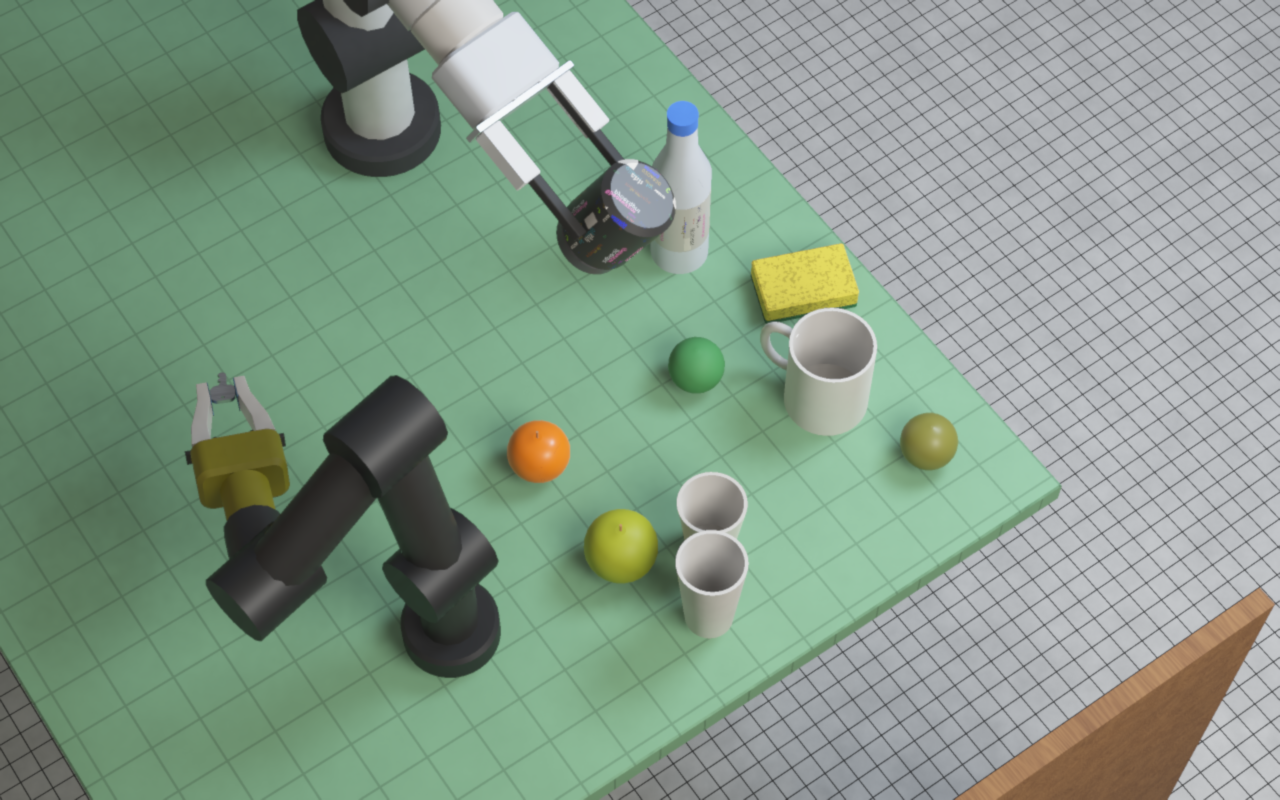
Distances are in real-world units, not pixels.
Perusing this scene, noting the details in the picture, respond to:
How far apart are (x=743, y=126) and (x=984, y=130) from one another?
347 millimetres

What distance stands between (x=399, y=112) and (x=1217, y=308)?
129.5cm

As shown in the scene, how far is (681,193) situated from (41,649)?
753 mm

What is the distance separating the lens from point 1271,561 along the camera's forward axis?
2.945 metres

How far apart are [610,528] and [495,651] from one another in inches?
6.23

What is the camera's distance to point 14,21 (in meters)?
2.546

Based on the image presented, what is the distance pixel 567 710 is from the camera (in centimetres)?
212.6

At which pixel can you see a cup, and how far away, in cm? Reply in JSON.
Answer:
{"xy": [711, 504], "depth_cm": 219.5}

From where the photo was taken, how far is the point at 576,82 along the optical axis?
2.005 metres

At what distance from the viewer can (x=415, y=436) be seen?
188.0cm

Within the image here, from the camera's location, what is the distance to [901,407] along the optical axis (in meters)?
2.292

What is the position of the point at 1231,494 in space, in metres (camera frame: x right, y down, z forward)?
(0.773, 0.124, 2.995)

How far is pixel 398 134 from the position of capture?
2.422 meters

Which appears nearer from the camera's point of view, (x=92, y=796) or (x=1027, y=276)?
(x=92, y=796)

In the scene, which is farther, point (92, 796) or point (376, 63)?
point (376, 63)

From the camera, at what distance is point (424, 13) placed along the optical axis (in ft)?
6.380

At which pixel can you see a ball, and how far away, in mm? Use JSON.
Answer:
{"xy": [929, 441], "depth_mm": 2211}

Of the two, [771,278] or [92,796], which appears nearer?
[92,796]

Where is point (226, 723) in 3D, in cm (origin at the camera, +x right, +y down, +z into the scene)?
(-38.3, 29.9, 212.0)
